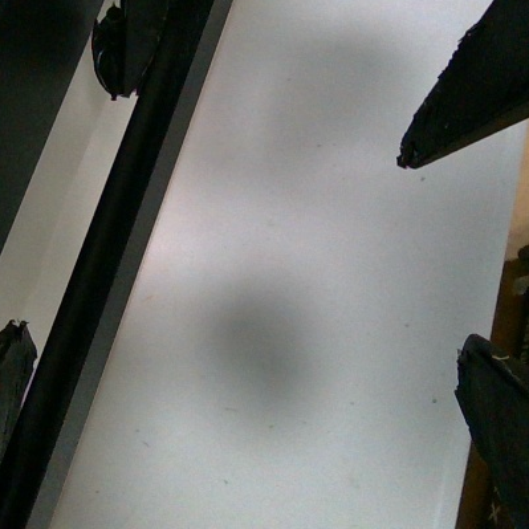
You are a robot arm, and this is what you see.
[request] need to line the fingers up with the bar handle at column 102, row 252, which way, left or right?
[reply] Left, as far as I can tell.
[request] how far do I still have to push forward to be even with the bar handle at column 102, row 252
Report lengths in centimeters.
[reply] The bar handle at column 102, row 252 is 1.0 centimeters ahead.
